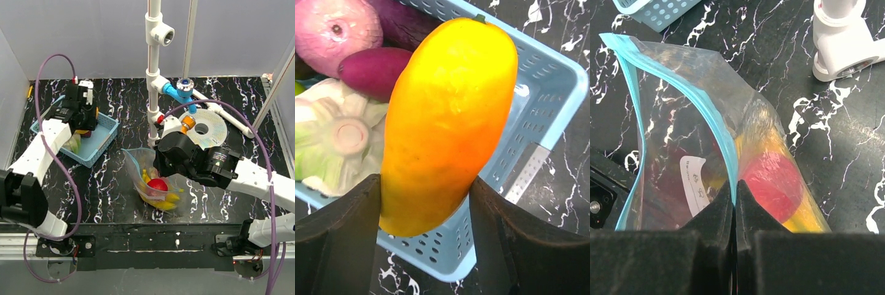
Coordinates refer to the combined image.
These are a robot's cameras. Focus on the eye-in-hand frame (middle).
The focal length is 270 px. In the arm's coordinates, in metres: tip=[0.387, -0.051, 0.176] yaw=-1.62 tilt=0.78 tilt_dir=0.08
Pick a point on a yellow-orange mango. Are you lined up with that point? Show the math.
Yellow-orange mango: pixel (450, 116)
Spot straight below the gripper: (424, 181)
Offset right in the picture ~ 0.015 m
Offset up in the picture ~ 0.035 m
Picture right, in the arm's axes = (cos(yaw), sin(yaw)) = (cos(-1.62), sin(-1.62)) = (-0.049, -0.999)
Picture up, in the arm's axes = (-sin(yaw), cos(yaw)) = (0.999, -0.049)
Move = offset right * picture right + offset up * picture up = 0.015 * (-0.049, -0.999) + 0.035 * (0.999, -0.049) = (0.034, -0.017) m
Goal = tip + move = (0.387, -0.051) + (0.034, -0.017) = (0.421, -0.068) m
Length of the move = sqrt(0.034**2 + (-0.017)**2) = 0.038 m
Lined up (within 0.02 m)? 0.038 >= 0.02, so no
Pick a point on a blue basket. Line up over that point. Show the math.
Blue basket: pixel (554, 92)
Spot straight below the gripper: (424, 181)
Offset right in the picture ~ 0.098 m
Offset up in the picture ~ 0.059 m
Picture right, in the arm's axes = (cos(yaw), sin(yaw)) = (cos(-1.62), sin(-1.62)) = (-0.049, -0.999)
Picture up, in the arm's axes = (-sin(yaw), cos(yaw)) = (0.999, -0.049)
Move = offset right * picture right + offset up * picture up = 0.098 * (-0.049, -0.999) + 0.059 * (0.999, -0.049) = (0.054, -0.101) m
Goal = tip + move = (0.387, -0.051) + (0.054, -0.101) = (0.441, -0.152) m
Length of the move = sqrt(0.054**2 + (-0.101)**2) = 0.115 m
Lined up before the move (within 0.02 m)? 0.115 >= 0.02, so no
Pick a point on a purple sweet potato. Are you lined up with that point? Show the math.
Purple sweet potato: pixel (370, 67)
Spot straight below the gripper: (424, 181)
Offset right in the picture ~ -0.051 m
Offset up in the picture ~ 0.074 m
Picture right, in the arm's axes = (cos(yaw), sin(yaw)) = (cos(-1.62), sin(-1.62)) = (-0.049, -0.999)
Picture up, in the arm's axes = (-sin(yaw), cos(yaw)) = (0.999, -0.049)
Move = offset right * picture right + offset up * picture up = -0.051 * (-0.049, -0.999) + 0.074 * (0.999, -0.049) = (0.076, 0.047) m
Goal = tip + move = (0.387, -0.051) + (0.076, 0.047) = (0.463, -0.004) m
Length of the move = sqrt(0.076**2 + 0.047**2) = 0.089 m
Lined up (within 0.02 m)? 0.089 >= 0.02, so no
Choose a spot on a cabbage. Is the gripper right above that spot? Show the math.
Cabbage: pixel (327, 135)
Spot straight below the gripper: (424, 181)
Offset right in the picture ~ -0.092 m
Offset up in the picture ~ 0.021 m
Picture right, in the arm's axes = (cos(yaw), sin(yaw)) = (cos(-1.62), sin(-1.62)) = (-0.049, -0.999)
Picture up, in the arm's axes = (-sin(yaw), cos(yaw)) = (0.999, -0.049)
Move = offset right * picture right + offset up * picture up = -0.092 * (-0.049, -0.999) + 0.021 * (0.999, -0.049) = (0.025, 0.091) m
Goal = tip + move = (0.387, -0.051) + (0.025, 0.091) = (0.412, 0.040) m
Length of the move = sqrt(0.025**2 + 0.091**2) = 0.094 m
Lined up (within 0.02 m)? 0.094 >= 0.02, so no
